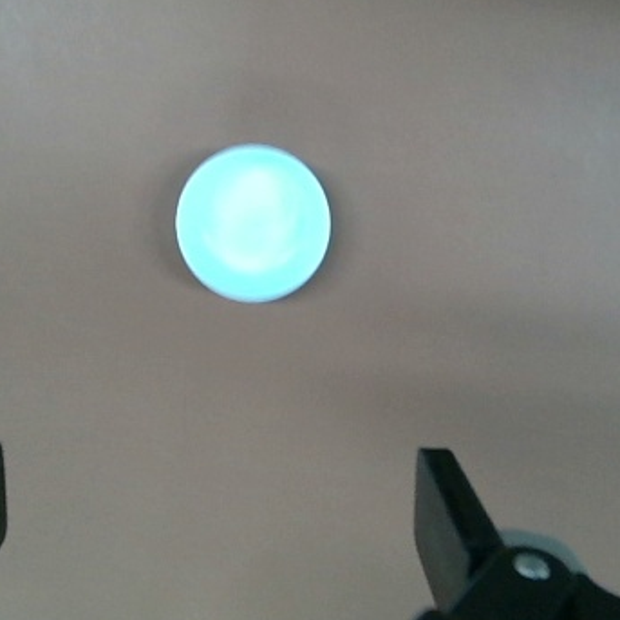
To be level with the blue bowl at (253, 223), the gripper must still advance 43 centimetres.
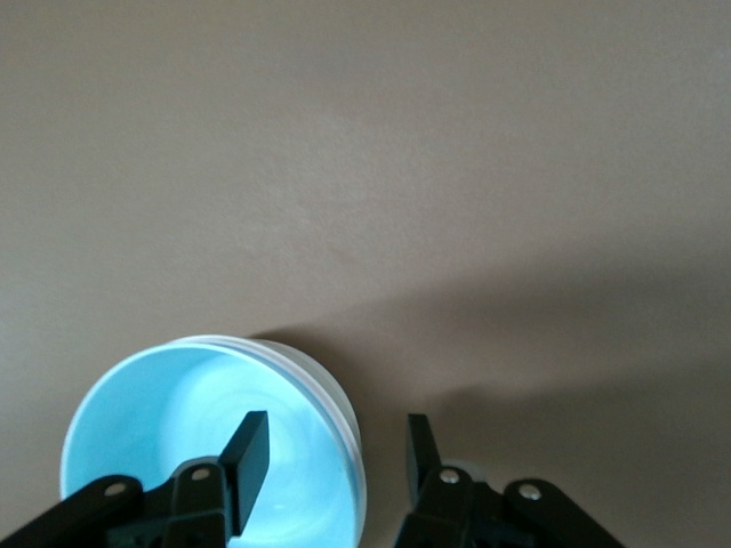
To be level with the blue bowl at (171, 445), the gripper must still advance 4 centimetres.
